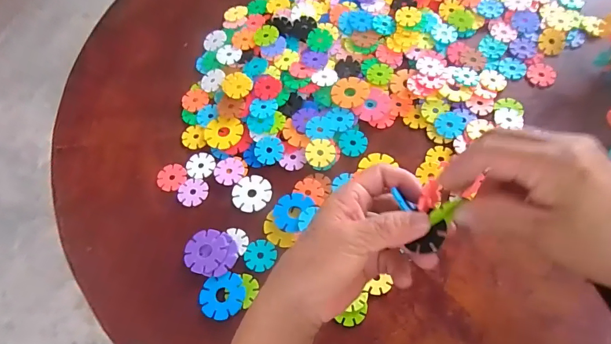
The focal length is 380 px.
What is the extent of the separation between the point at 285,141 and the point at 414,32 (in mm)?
212

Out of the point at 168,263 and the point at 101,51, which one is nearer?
the point at 168,263

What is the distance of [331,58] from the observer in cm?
47.0

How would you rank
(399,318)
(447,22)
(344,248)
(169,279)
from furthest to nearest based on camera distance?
(447,22) > (169,279) > (399,318) > (344,248)

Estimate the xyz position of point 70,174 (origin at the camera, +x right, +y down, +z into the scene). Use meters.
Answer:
(-0.262, 0.004, 0.436)

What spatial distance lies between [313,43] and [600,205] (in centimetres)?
37.1

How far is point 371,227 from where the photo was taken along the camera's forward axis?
24.0 cm

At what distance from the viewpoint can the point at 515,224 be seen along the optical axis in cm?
20.8

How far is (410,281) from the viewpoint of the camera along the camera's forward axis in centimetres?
34.2

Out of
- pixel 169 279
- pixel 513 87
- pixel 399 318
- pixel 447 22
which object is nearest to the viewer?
pixel 399 318

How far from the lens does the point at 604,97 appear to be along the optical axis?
417 mm

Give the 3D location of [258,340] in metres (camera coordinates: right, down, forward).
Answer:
(-0.030, 0.108, 0.238)

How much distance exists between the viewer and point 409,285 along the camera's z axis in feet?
1.12

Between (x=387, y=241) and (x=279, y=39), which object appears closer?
(x=387, y=241)

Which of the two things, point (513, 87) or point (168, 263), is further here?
point (513, 87)

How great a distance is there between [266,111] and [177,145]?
0.11 meters

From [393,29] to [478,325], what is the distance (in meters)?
0.35

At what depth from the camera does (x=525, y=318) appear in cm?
31.8

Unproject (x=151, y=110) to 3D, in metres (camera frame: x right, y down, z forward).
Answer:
(-0.184, -0.073, 0.469)

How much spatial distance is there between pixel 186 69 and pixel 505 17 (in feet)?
1.33

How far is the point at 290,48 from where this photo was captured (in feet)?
1.57

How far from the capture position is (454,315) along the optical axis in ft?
1.07
